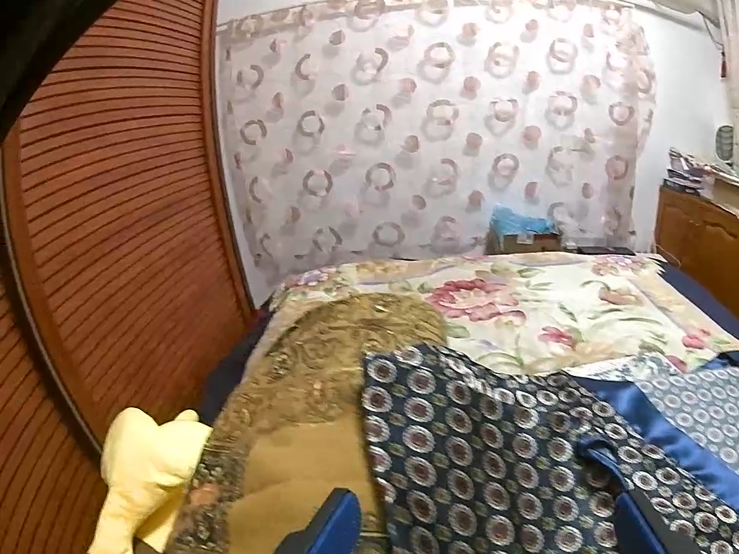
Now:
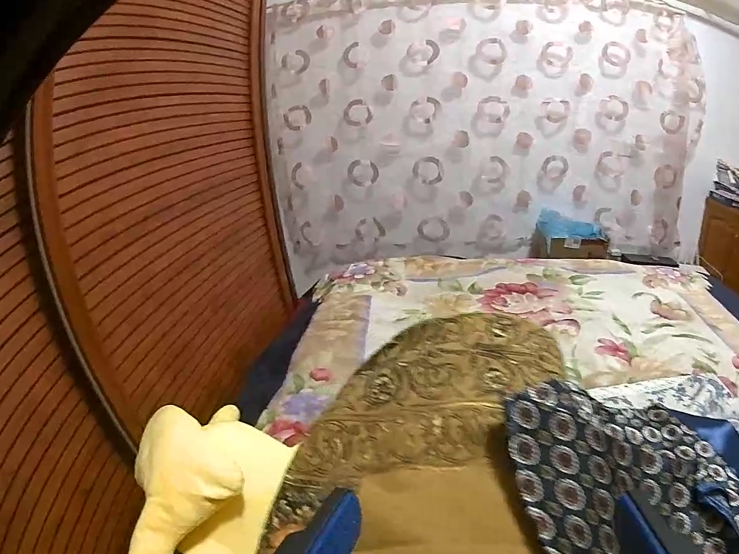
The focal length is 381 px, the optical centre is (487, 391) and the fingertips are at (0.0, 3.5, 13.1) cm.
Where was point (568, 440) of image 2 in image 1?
[425, 393]
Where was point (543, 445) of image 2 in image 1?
[397, 397]
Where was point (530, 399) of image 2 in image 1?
[391, 359]
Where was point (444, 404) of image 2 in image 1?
[325, 371]
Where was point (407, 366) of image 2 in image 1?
[302, 344]
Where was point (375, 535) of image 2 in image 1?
[259, 481]
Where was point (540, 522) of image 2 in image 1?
[377, 458]
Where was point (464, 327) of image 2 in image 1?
[352, 307]
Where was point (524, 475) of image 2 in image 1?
[372, 421]
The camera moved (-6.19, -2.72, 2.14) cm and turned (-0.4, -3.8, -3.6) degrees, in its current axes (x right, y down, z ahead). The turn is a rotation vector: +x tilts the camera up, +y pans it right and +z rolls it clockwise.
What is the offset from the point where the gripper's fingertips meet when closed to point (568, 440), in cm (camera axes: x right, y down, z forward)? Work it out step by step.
In image 1: (425, 393)
Lens distortion: small
With the camera's turn undone = (425, 393) rotated by (0.4, 3.8, 3.6) degrees = (451, 387)
Disparity in x = 451 − 568 = -117 px
Pixels from centre = 451 − 487 = -36 px
Depth = (focal length × move right − pixels from centre × move ahead) ÷ disparity = (381 × (-6.19) − (-36) × 2.14) ÷ (-117) = (-2358.39 − (-77.04)) ÷ (-117) = -2281.35 ÷ (-117) = 19.5 cm
Right of the camera = (x − centre x) × depth ÷ focal length = (568 − 487) × 19.5 ÷ 381 = 4.1 cm
Down from the camera = (y − centre y) × depth ÷ focal length = (440 − 391) × 19.5 ÷ 381 = 2.5 cm
From the fingertips = (right, down, depth) − fingertips = (4.1, 2.5, 19.5) − (0.0, 3.5, 13.1) = (4.1, -1.0, 6.4) cm
Is that point where the fingertips would close? no
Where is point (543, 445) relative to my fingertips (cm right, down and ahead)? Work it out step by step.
In image 1: (397, 397)
Lens distortion: small
With the camera's turn undone = (397, 397) rotated by (0.4, 3.8, 3.6) degrees = (423, 389)
Disparity in x = 423 − 543 = -120 px
Pixels from centre = 423 − 487 = -64 px
Depth = (focal length × move right − pixels from centre × move ahead) ÷ disparity = (381 × (-6.19) − (-64) × 2.14) ÷ (-120) = (-2358.39 − (-136.96)) ÷ (-120) = -2221.43 ÷ (-120) = 18.5 cm
Right of the camera = (x − centre x) × depth ÷ focal length = (543 − 487) × 18.5 ÷ 381 = 2.7 cm
Down from the camera = (y − centre y) × depth ÷ focal length = (445 − 391) × 18.5 ÷ 381 = 2.6 cm
From the fingertips = (right, down, depth) − fingertips = (2.7, 2.6, 18.5) − (0.0, 3.5, 13.1) = (2.7, -0.9, 5.4) cm
Is that point where the fingertips would close? no
